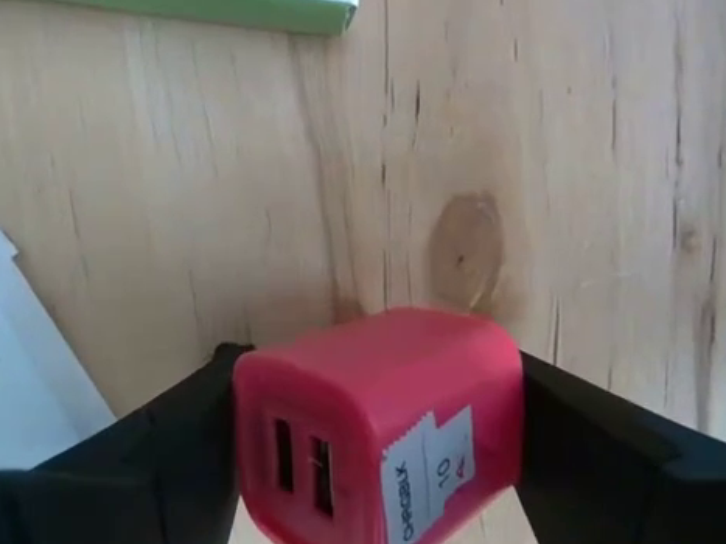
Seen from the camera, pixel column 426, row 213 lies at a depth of 0.108 m.
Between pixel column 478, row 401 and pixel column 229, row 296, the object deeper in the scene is pixel column 229, row 296.
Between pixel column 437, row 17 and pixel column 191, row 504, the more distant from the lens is pixel column 437, row 17.
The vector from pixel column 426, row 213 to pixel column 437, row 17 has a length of 0.039 m.
